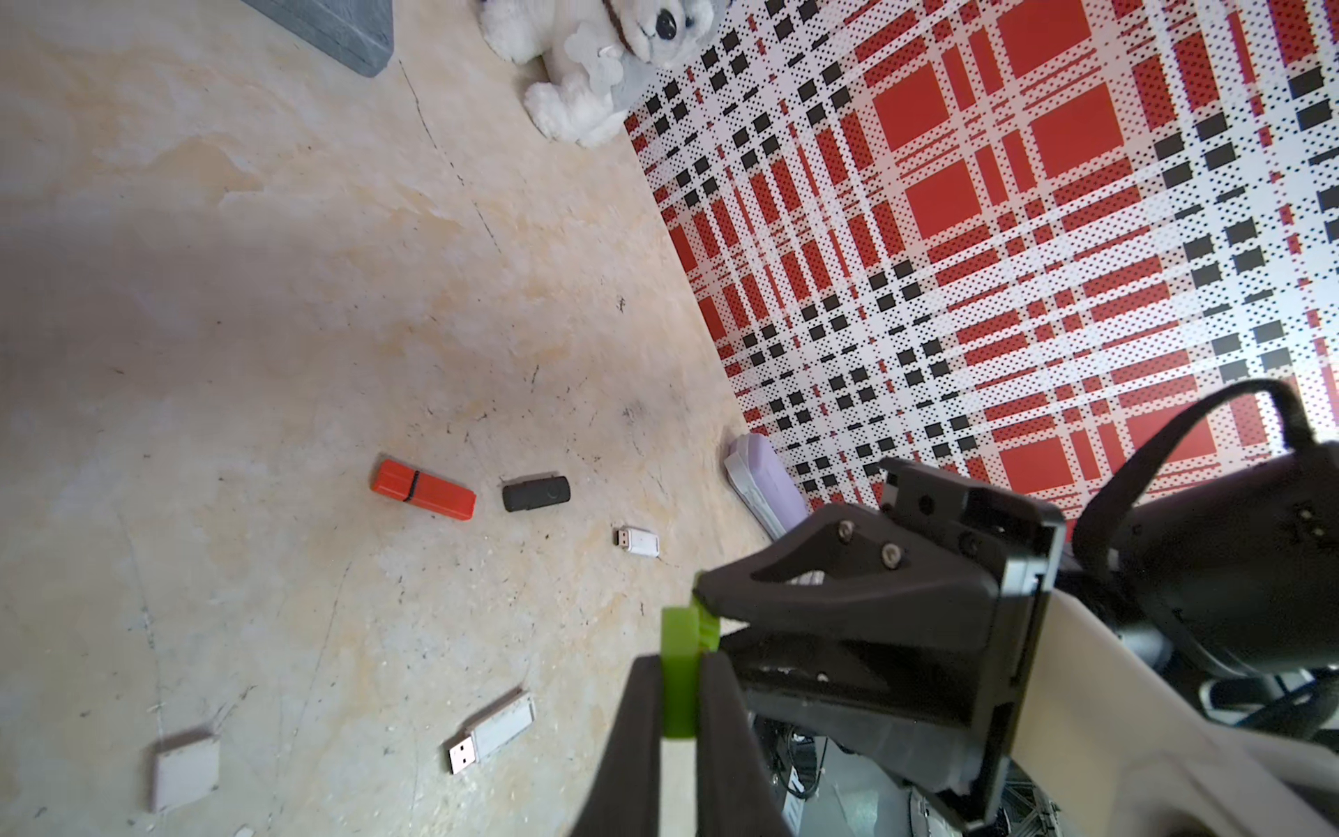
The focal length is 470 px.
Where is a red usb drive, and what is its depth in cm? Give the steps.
Position in the image: (402, 483)
Endpoints: (377, 473), (473, 508)
Apparent span = √((473 - 377)² + (508 - 473)²) = 102 px
Physical span ≈ 5.5 cm
Distance from the camera = focal length · physical span / apparent span = 470 · 5.5 / 102 = 25.3 cm
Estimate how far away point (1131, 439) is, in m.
0.599
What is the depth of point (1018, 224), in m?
0.585
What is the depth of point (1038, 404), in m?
0.629
